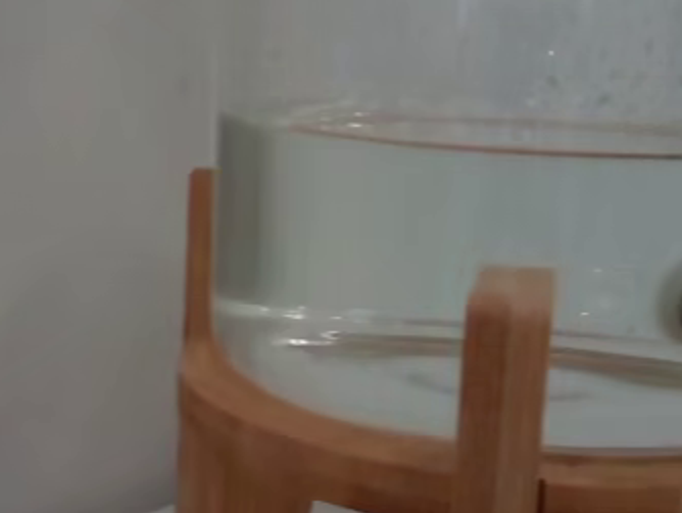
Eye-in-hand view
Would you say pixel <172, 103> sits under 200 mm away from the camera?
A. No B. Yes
A.
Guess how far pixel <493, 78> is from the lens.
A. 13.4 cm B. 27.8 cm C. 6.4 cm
B.
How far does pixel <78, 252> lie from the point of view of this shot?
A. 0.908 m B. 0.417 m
B.
